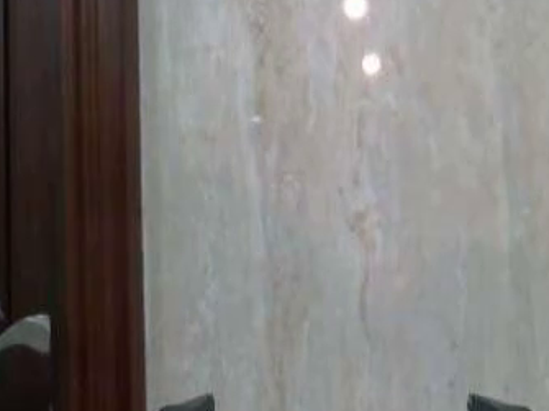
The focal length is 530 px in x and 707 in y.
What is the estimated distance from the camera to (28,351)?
49.6cm

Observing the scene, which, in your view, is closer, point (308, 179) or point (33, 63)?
point (308, 179)

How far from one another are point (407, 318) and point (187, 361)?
0.147 meters

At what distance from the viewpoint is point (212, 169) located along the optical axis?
0.361m

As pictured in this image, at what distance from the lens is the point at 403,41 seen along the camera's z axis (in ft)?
1.101

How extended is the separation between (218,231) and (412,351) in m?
0.139

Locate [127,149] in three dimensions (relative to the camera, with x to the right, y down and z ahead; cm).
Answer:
(-9.5, -2.7, 35.3)

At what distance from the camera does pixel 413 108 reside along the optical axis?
33.1 cm

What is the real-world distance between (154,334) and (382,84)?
0.646 feet

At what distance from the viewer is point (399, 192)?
1.085ft

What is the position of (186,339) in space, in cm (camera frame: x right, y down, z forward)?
(-5.9, 6.8, 35.8)

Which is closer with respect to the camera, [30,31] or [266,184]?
[266,184]

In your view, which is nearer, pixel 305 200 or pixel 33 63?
pixel 305 200

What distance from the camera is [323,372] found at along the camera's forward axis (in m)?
0.335

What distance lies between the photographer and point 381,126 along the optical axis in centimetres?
33.6

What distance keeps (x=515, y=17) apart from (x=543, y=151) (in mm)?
65

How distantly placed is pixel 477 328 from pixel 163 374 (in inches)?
8.16

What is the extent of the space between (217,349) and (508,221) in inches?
7.73

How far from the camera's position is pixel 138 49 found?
0.369 metres

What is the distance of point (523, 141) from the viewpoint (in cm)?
31.5

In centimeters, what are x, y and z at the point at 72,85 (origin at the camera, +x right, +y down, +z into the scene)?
(-13.8, -6.1, 37.7)
